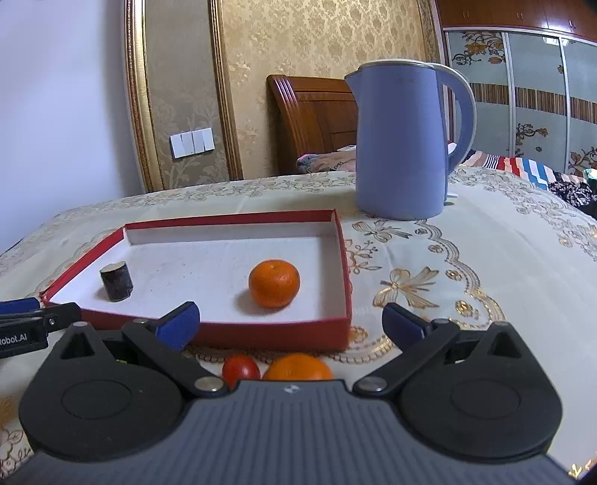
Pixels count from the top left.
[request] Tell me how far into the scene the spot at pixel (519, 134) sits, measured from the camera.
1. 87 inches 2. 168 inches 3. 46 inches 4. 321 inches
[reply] 1
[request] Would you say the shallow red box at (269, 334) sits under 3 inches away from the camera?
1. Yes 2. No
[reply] 2
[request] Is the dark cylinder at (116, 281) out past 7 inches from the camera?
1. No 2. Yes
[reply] 2
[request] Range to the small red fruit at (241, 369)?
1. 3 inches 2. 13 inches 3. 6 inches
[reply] 3
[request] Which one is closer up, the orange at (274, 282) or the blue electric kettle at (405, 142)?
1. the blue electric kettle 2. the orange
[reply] 2
